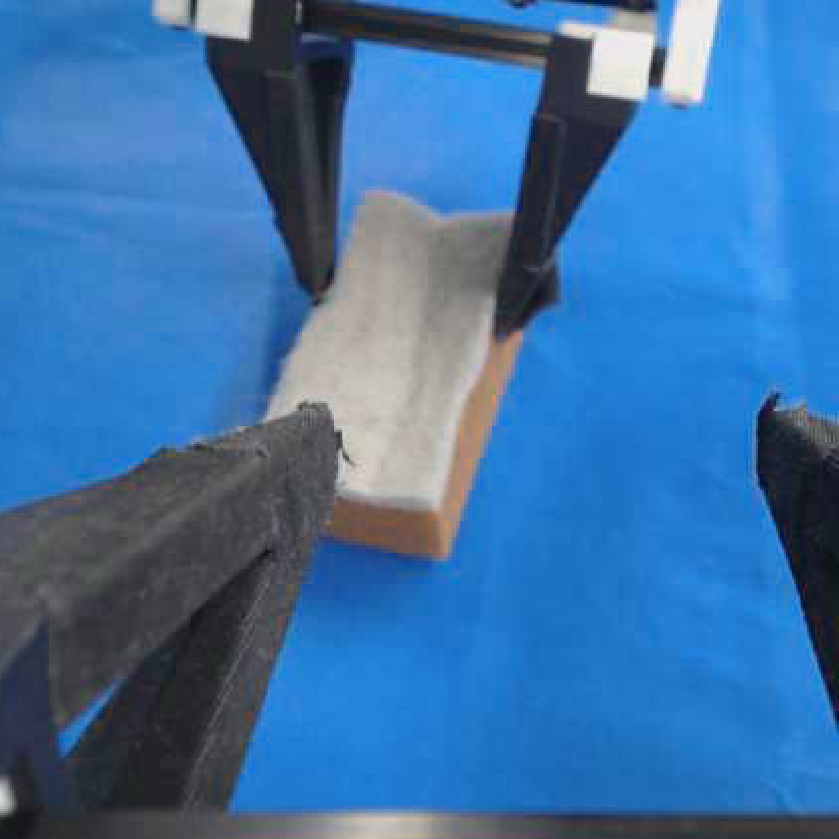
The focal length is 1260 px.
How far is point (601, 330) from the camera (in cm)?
39.0
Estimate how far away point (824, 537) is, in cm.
13.9
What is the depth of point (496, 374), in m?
0.36
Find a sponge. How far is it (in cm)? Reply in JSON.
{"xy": [399, 350], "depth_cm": 34.6}
